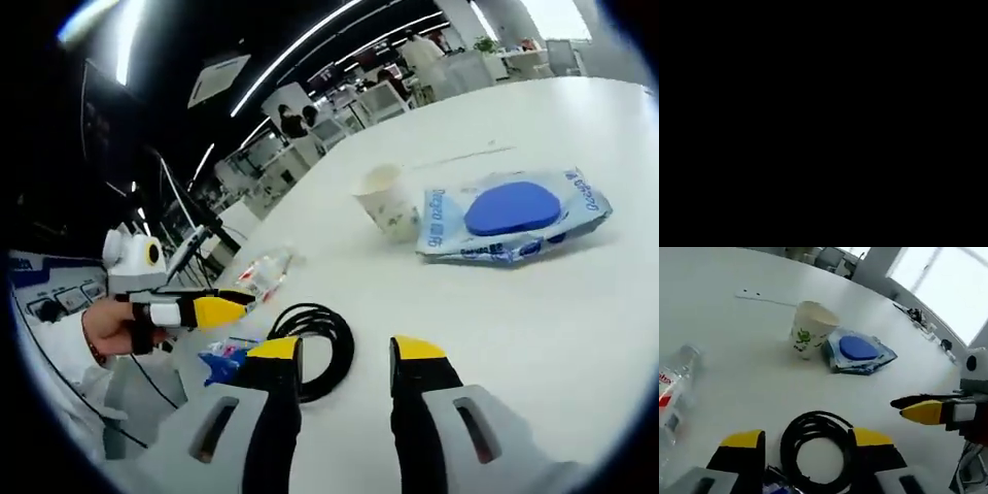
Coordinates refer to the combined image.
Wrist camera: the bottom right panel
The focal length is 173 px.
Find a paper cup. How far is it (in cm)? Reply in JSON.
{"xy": [812, 329], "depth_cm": 25.6}
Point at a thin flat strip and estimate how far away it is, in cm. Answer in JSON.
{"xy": [761, 295], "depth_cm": 40.8}
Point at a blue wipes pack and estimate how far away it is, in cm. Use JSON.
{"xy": [857, 351], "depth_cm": 36.3}
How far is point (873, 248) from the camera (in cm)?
257.5
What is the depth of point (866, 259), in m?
2.747
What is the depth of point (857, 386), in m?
0.304
